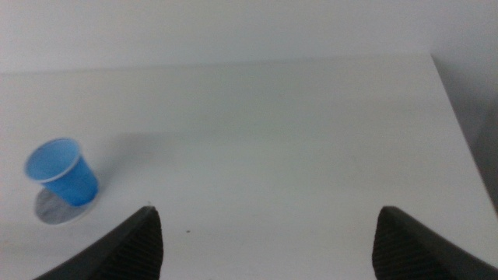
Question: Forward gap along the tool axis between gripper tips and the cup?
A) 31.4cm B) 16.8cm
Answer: A) 31.4cm

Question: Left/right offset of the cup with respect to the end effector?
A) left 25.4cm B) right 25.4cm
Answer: A) left 25.4cm

